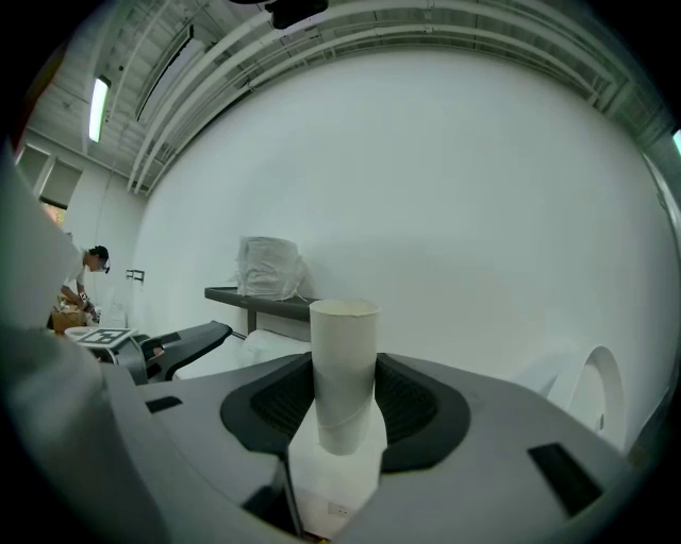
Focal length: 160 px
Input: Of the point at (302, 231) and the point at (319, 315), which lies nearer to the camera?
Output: That would be the point at (319, 315).
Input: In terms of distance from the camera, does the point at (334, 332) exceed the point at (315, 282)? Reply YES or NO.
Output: NO.
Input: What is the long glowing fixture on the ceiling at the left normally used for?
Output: Lighting the room
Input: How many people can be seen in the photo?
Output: There is one person in the photo.
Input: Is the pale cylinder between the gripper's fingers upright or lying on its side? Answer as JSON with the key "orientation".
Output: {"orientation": "upright"}
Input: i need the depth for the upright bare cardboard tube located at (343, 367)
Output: I'd say 9.3 centimetres.
